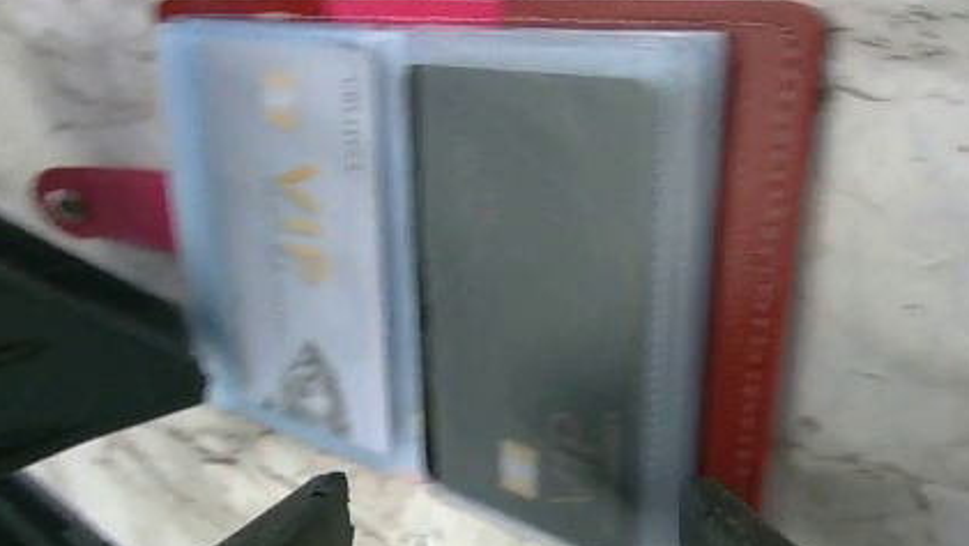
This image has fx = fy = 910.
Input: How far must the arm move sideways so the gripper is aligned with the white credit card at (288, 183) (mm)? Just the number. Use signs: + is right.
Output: -49
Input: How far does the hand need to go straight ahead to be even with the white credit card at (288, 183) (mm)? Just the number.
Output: 73
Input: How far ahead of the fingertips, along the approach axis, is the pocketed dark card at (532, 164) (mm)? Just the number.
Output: 46
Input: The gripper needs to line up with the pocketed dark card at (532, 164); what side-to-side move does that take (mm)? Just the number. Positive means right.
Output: 3
